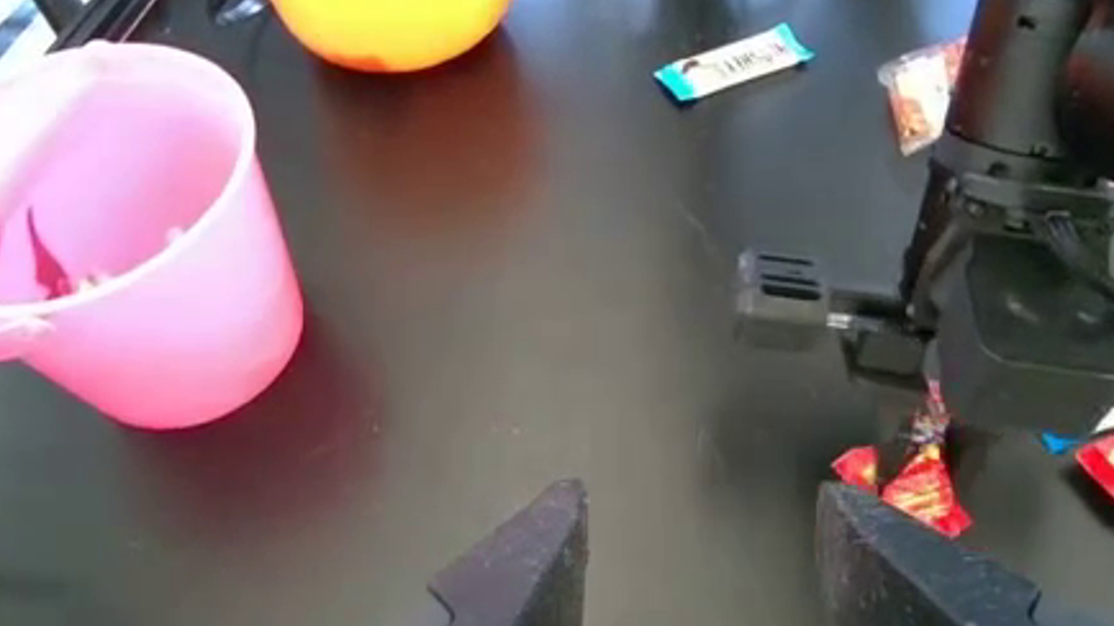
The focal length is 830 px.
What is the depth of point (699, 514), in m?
0.364
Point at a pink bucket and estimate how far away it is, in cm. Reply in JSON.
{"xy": [80, 245], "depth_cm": 40.5}
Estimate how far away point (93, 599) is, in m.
0.349
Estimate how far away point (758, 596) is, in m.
0.345
